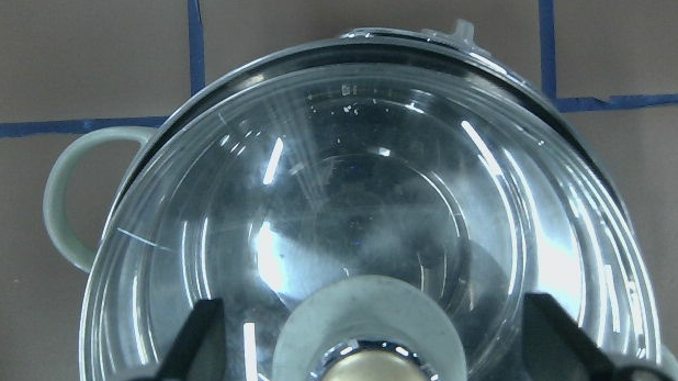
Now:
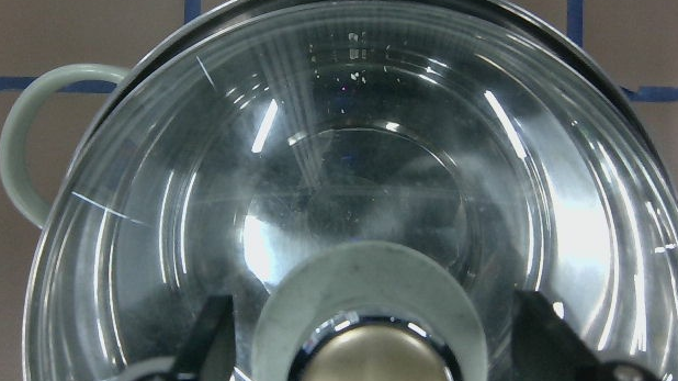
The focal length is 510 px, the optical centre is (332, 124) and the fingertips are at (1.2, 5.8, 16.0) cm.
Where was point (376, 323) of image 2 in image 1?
[371, 348]
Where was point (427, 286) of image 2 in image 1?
[413, 309]
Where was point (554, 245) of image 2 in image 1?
[534, 248]
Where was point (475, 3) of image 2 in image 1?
[445, 60]
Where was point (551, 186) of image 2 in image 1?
[529, 196]
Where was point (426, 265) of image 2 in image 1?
[411, 293]
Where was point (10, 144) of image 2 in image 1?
[52, 201]
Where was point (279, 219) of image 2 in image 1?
[287, 238]
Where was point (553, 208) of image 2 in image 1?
[532, 215]
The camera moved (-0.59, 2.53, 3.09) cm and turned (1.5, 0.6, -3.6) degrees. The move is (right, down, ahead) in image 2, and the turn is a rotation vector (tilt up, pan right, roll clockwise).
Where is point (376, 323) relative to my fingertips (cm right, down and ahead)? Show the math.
In image 1: (371, 348)
Lens distortion: small
Corrected for the turn = (371, 348) rotated by (-1.5, -0.6, 3.6) degrees = (351, 366)
Parallax in y = 366 − 323 = 43 px
Pixels from centre = 366 − 124 = 242 px
Depth = (focal length × move down − pixels from centre × move ahead) ÷ parallax = (510 × 2.53 − 242 × 3.09) ÷ 43 = (1290.3 − 747.78) ÷ 43 = 542.52 ÷ 43 = 12.6 cm
Right of the camera = (x − centre x) × depth ÷ focal length = (376 − 332) × 12.6 ÷ 510 = 1.1 cm
Down from the camera = (y − centre y) × depth ÷ focal length = (323 − 124) × 12.6 ÷ 510 = 4.9 cm
Offset = (right, down, depth) − fingertips = (1.1, 4.9, 12.6) − (1.2, 5.8, 16.0) = (-0.1, -0.9, -3.4) cm
Between the fingers? maybe
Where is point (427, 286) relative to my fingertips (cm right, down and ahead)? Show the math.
In image 1: (413, 309)
Lens distortion: small
Corrected for the turn = (413, 309) rotated by (-1.5, -0.6, 3.6) degrees = (396, 329)
Parallax in y = 329 − 286 = 43 px
Pixels from centre = 329 − 124 = 205 px
Depth = (focal length × move down − pixels from centre × move ahead) ÷ parallax = (510 × 2.53 − 205 × 3.09) ÷ 43 = (1290.3 − 633.45) ÷ 43 = 656.85 ÷ 43 = 15.3 cm
Right of the camera = (x − centre x) × depth ÷ focal length = (427 − 332) × 15.3 ÷ 510 = 2.9 cm
Down from the camera = (y − centre y) × depth ÷ focal length = (286 − 124) × 15.3 ÷ 510 = 4.9 cm
Offset = (right, down, depth) − fingertips = (2.9, 4.9, 15.3) − (1.2, 5.8, 16.0) = (1.7, -0.9, -0.7) cm
Between the fingers? yes
